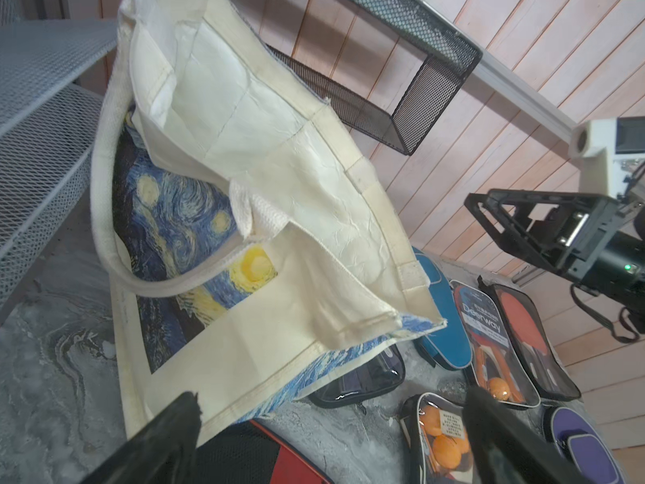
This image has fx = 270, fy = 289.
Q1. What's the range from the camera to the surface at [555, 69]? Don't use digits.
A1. forty-six centimetres

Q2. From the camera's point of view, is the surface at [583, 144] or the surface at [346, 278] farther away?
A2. the surface at [583, 144]

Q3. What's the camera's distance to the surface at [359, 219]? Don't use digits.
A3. thirty-seven centimetres

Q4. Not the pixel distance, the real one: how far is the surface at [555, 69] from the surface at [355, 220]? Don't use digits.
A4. forty-four centimetres

